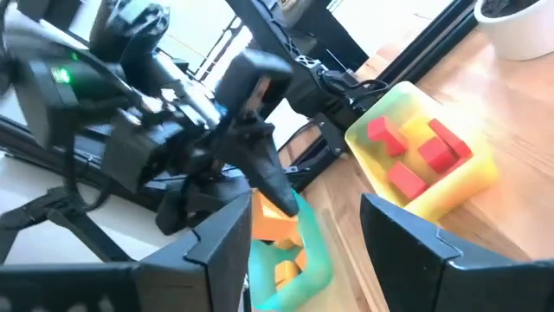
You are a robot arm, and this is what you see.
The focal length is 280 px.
Where does the orange block at [273, 224] sit laterally compared with the fingertips, in inches?
0.7 in left
In this wrist-cam shot, is the translucent yellow tray at [407, 105] right of the fingers?
[1] Yes
[2] No
[1] Yes
Which direction along the image's vertical axis must the gripper shift to point at the orange block at [273, 224]?
[1] down
[2] up
[1] down
